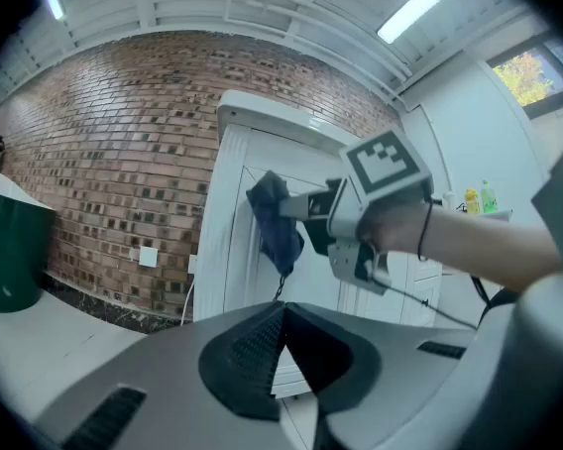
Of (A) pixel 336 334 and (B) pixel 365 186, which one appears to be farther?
(B) pixel 365 186

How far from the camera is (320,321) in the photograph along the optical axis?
74 millimetres

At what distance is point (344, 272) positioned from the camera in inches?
5.50

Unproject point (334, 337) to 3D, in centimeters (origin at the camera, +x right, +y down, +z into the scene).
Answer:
(2.5, 5.4, 6.0)

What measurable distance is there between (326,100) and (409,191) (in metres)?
1.424

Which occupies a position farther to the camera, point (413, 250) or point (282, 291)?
point (282, 291)

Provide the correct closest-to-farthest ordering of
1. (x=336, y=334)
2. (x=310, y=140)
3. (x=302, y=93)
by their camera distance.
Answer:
(x=336, y=334) < (x=310, y=140) < (x=302, y=93)

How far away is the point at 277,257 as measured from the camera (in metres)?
0.220

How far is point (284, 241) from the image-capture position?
0.219 meters

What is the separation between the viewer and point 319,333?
0.225 ft

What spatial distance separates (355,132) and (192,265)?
151.2 centimetres

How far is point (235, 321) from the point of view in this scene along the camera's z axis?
0.073m

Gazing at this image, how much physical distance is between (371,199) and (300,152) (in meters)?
0.254

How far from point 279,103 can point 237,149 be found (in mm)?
130

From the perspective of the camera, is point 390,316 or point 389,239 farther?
point 390,316

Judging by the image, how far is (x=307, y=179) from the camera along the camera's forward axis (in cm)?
31.3

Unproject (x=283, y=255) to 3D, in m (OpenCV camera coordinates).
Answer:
(0.004, 0.045, 0.220)

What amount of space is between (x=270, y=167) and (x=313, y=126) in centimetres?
12.9

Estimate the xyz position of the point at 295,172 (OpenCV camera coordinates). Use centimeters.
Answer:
(3.0, -11.0, 30.5)

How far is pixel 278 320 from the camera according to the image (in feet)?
0.294

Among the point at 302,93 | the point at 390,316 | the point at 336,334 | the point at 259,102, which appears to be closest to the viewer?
the point at 336,334

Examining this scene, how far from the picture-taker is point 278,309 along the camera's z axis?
0.092 meters

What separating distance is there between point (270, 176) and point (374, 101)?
83.81 inches
